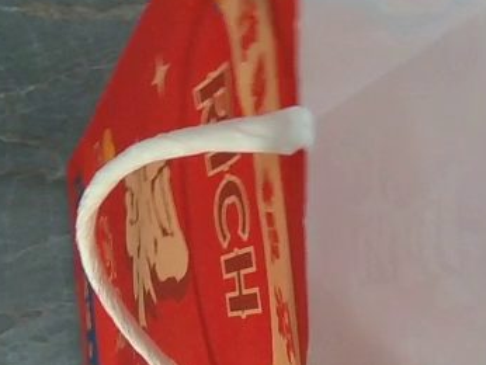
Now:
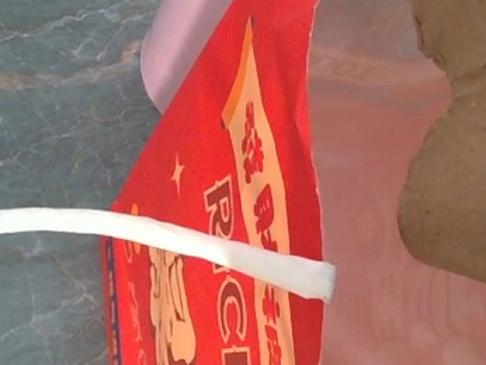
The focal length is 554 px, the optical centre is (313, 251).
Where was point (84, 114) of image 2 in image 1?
[117, 49]
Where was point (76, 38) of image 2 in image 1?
out of view
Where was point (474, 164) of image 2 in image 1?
moved
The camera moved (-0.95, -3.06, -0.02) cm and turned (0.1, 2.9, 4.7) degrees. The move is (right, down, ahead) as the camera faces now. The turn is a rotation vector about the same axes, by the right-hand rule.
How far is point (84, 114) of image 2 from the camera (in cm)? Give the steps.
In image 1: (117, 49)
Lens distortion: small
With the camera's turn undone = (117, 49) rotated by (-0.1, -2.9, -4.7) degrees = (69, 64)
Shift in y = 64 - 114 = -50 px
Pixels from centre = 64 - 251 = -187 px
Depth = (focal length * move down - pixels from centre * move ahead) / shift = (554 * (-3.06) - (-187) * (-0.02)) / (-50) = (-1695.24 - 3.74) / (-50) = -1698.98 / (-50) = 34.0 cm
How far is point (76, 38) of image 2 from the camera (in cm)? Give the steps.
In image 1: out of view, so can't triangulate
Estimated depth ≈ 34.4 cm
